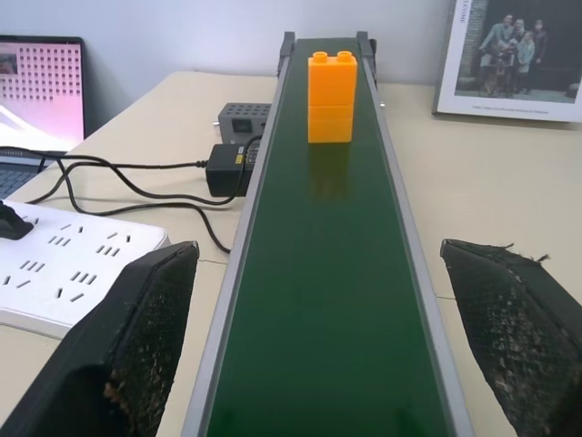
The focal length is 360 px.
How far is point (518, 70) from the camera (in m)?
0.426
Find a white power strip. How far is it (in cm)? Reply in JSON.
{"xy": [64, 268], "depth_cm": 24.4}
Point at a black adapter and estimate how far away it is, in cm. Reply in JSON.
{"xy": [232, 167], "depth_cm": 32.7}
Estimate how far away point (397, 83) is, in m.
0.557
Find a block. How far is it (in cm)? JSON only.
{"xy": [332, 96], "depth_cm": 24.9}
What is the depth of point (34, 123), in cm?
75.8
